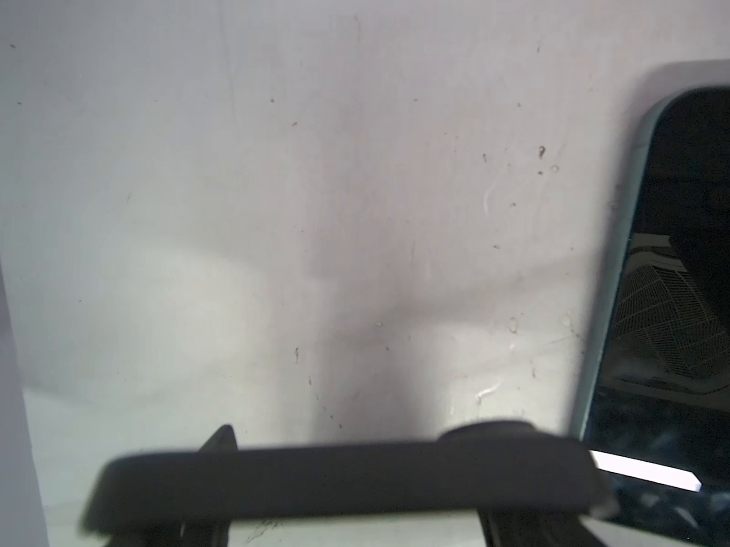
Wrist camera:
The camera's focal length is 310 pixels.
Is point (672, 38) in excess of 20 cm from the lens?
no
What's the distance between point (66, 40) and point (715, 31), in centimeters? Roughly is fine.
26
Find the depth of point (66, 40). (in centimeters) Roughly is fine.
15
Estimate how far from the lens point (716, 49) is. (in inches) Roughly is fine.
4
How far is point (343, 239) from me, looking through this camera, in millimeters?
133
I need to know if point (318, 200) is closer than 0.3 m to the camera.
yes
